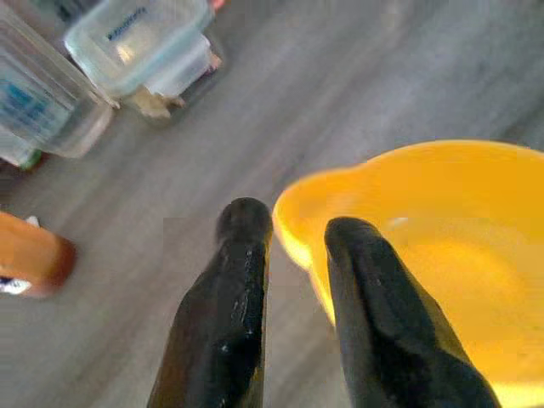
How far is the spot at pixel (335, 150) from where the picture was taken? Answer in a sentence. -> The z-distance from the camera to the spot at pixel (335, 150) is 22.9 centimeters.
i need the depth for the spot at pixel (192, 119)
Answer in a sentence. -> The distance from the camera to the spot at pixel (192, 119) comes out to 29.6 centimeters.
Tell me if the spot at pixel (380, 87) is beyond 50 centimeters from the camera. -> nope
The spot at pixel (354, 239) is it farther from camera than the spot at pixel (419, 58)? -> nope
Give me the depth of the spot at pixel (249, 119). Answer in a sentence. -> Looking through the camera, the spot at pixel (249, 119) is about 27.2 centimeters away.
